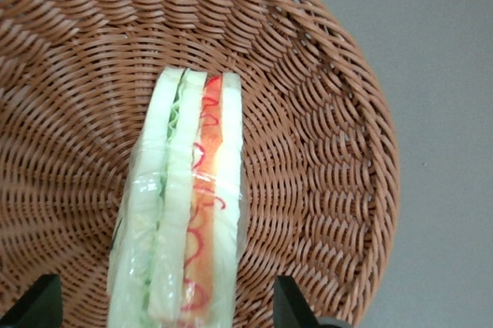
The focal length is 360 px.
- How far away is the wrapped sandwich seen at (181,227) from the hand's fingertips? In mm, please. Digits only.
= 29
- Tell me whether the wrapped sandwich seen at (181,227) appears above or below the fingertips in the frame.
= Above
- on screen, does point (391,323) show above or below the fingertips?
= Below
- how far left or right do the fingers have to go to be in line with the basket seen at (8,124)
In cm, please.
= left: 10.7
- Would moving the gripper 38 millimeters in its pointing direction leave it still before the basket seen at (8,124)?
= Yes
